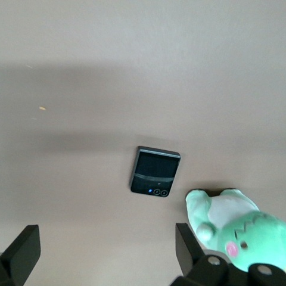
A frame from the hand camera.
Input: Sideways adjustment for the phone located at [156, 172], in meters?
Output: 0.069 meters right
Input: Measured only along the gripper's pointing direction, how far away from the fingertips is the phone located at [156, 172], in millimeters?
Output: ~228 millimeters
